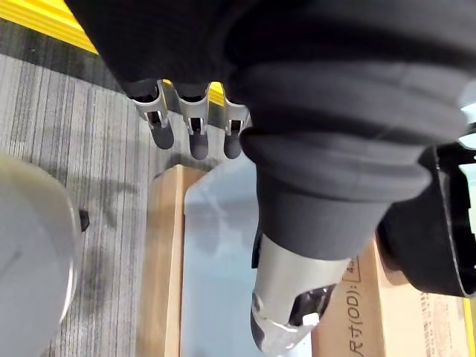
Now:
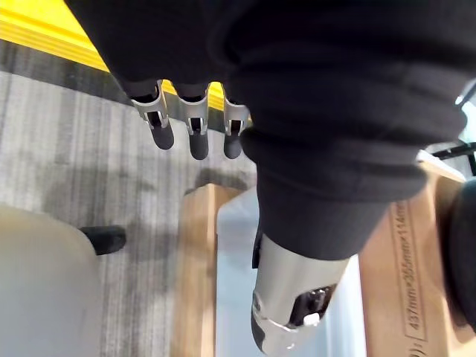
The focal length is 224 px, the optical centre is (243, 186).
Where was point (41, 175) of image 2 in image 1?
out of view
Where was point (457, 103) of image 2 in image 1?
on the gripper
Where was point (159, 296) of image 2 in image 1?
[125, 282]
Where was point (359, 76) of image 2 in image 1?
on the gripper
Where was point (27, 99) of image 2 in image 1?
out of view
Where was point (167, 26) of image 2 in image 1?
on the gripper
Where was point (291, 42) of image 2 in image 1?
on the gripper
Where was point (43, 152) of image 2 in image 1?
out of view
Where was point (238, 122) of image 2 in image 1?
on the gripper
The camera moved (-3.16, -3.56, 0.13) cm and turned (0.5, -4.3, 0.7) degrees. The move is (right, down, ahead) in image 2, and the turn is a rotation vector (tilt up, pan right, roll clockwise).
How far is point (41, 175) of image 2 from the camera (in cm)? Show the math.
In image 1: out of view, so can't triangulate
Estimated depth ~ 48.8 cm
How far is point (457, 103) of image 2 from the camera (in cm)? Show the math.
In image 1: it moves with the camera, so can't triangulate
Estimated depth ~ 5.5 cm
